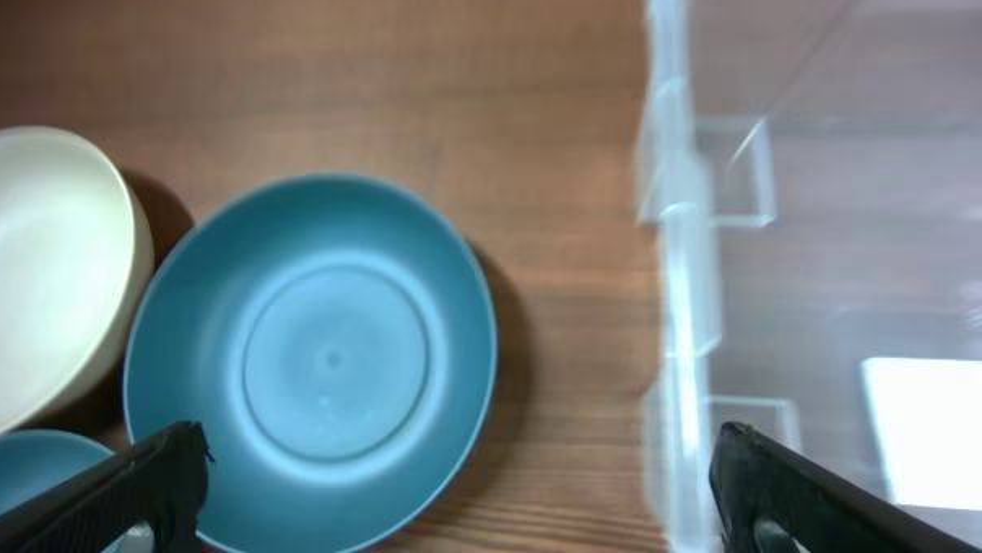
Question: Is the blue bowl at (311,340) located on the left relative to the gripper in this image?
Answer: yes

Question: Relative to my gripper, is the container at (810,135) on the left or the right?
Answer: right

Question: Would moving the gripper 0.1 metres in its pointing direction leave it still before the container at (810,135)?
Answer: yes

Question: How far forward of the tool tip is the blue bowl at (311,340), along the tool axis, in metres? Leave out the unit.
Answer: 0.19

